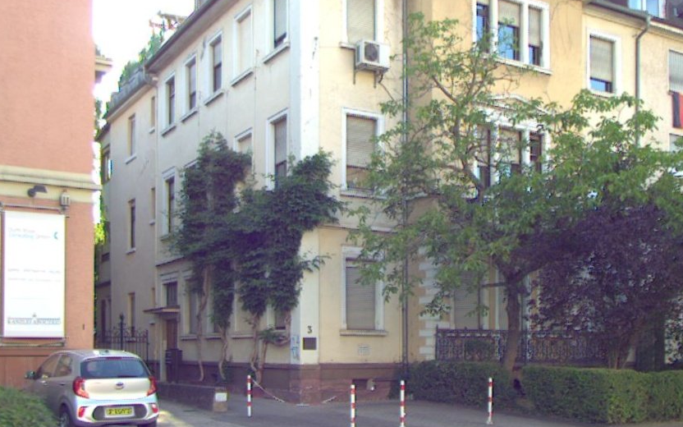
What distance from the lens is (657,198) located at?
1654 cm

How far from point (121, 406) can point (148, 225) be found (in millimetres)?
18644

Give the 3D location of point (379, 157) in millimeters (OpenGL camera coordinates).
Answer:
(822, 1156, -18306)

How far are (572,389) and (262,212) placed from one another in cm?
904

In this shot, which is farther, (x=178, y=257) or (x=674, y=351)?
(x=178, y=257)

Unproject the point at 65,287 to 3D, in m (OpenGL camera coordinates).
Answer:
(-6.14, -1.58, -17.68)

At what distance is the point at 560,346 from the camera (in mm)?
23893

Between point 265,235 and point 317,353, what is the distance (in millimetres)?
3265

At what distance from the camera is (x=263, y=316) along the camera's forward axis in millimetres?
22375

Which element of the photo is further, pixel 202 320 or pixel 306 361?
pixel 202 320

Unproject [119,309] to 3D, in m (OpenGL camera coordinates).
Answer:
(-9.54, -3.93, -34.15)

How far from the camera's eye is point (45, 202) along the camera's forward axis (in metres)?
17.7

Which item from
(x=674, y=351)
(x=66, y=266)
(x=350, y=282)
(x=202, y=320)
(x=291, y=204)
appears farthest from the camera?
(x=202, y=320)

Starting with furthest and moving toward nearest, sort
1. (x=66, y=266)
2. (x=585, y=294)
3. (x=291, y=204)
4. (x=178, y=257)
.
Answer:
1. (x=178, y=257)
2. (x=291, y=204)
3. (x=66, y=266)
4. (x=585, y=294)

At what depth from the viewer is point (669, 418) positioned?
54.3 ft

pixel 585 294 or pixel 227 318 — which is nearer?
pixel 585 294

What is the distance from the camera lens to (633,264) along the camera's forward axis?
48.6ft

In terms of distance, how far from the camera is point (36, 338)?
673 inches

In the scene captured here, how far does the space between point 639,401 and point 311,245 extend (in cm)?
882

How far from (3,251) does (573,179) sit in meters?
11.7

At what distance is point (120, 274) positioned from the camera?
112 ft

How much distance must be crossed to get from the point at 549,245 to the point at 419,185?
15.2ft

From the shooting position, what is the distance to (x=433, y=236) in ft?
58.4
